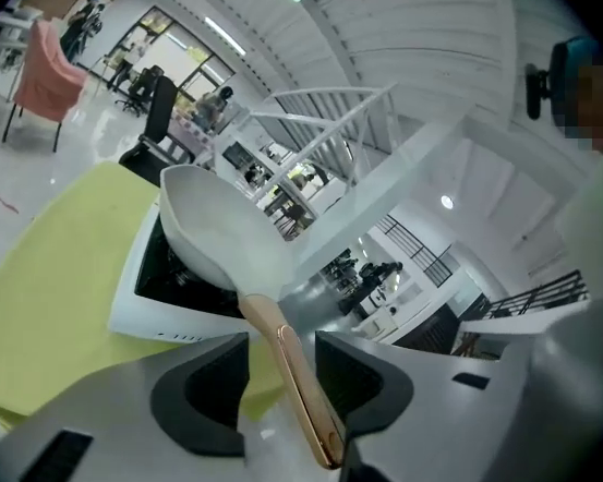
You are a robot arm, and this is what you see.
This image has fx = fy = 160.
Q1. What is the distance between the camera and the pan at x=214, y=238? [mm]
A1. Around 337 millimetres.

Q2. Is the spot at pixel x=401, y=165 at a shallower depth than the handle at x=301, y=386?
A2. No.

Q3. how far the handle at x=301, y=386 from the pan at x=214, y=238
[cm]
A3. Around 32.7 centimetres.

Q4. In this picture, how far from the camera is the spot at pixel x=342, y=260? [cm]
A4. Around 524.1 centimetres.

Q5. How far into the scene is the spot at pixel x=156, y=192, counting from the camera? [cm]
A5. Around 39.6 centimetres.

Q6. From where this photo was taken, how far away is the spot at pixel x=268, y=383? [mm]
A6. Around 301 millimetres.

